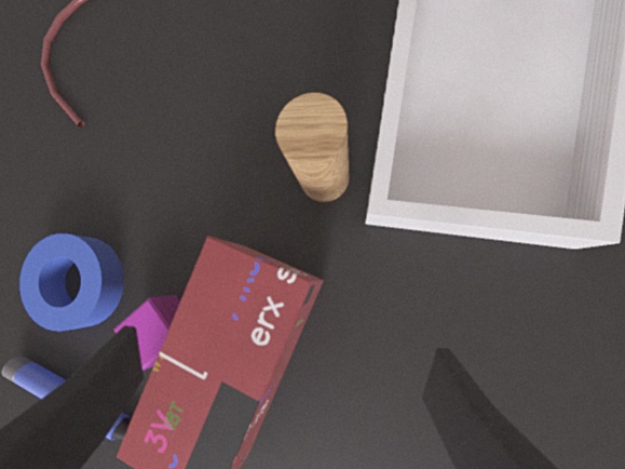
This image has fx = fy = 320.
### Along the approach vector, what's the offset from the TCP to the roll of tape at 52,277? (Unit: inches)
3.9in

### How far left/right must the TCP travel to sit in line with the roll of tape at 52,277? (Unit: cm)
15.9cm left

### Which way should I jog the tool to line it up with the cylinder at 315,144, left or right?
Right

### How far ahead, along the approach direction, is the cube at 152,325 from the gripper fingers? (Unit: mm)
57mm

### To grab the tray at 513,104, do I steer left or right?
Right

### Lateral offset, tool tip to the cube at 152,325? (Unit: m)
0.075m left

